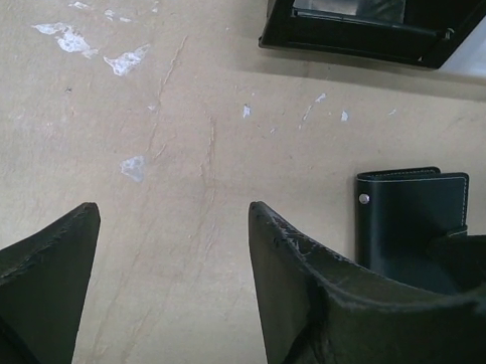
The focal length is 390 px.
(1) how far sideways is the card holder seen at (409,207) from the tool tip
(Unit: cm) A rough figure will do. Number only. Positive means left.
Solution: -16
(2) Report the distance the card holder seen at (409,207) lies ahead of the fingertips along the gripper's heading. (Unit: cm) A rough figure will do. Number only.
Solution: 7
